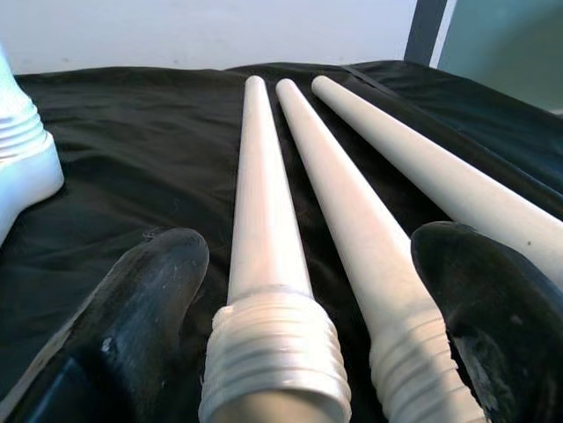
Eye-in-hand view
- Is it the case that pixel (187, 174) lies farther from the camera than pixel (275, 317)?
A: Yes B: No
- A
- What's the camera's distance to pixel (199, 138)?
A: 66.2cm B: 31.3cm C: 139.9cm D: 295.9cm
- B
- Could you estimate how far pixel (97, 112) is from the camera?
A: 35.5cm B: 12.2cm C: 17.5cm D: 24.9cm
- A
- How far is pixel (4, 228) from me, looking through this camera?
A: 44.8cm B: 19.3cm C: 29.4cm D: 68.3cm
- B
